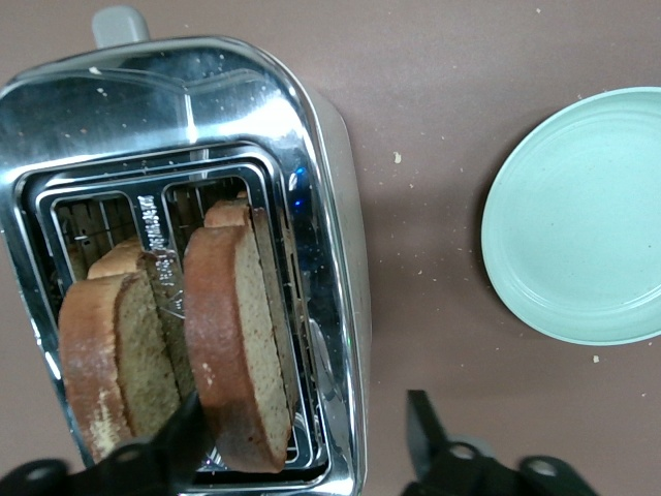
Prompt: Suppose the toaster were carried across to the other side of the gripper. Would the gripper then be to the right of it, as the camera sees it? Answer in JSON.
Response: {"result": "no"}

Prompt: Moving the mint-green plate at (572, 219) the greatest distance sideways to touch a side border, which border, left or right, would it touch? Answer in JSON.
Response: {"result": "left"}

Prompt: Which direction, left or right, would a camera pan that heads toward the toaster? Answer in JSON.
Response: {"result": "left"}

